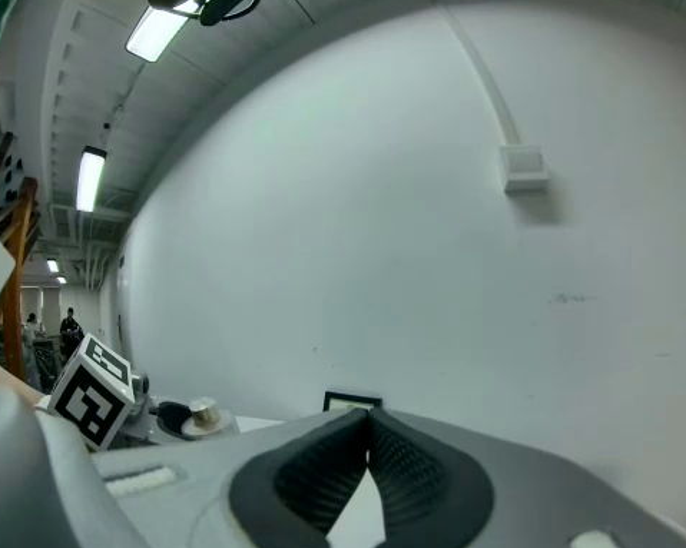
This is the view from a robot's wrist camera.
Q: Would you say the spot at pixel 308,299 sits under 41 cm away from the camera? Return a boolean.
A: False
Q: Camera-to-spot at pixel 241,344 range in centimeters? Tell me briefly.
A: Approximately 70.3 cm.
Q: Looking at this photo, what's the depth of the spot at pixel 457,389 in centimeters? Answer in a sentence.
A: I'd say 36.0 cm.
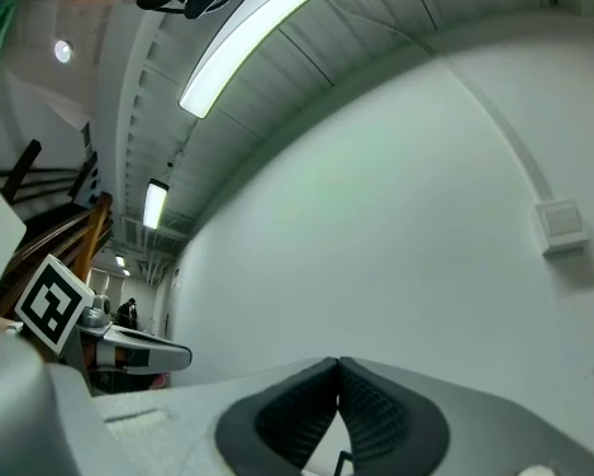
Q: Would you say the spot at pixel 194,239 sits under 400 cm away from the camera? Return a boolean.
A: True
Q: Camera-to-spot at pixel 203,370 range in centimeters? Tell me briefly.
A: Approximately 107.9 cm.
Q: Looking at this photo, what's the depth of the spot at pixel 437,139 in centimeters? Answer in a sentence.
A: I'd say 41.7 cm.
